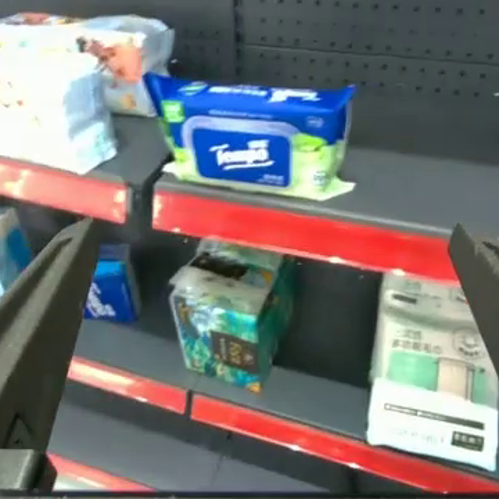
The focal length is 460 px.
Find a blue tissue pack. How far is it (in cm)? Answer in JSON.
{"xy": [257, 132], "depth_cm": 40.3}
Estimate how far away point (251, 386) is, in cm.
70.3
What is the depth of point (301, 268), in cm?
86.2
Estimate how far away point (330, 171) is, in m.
0.42
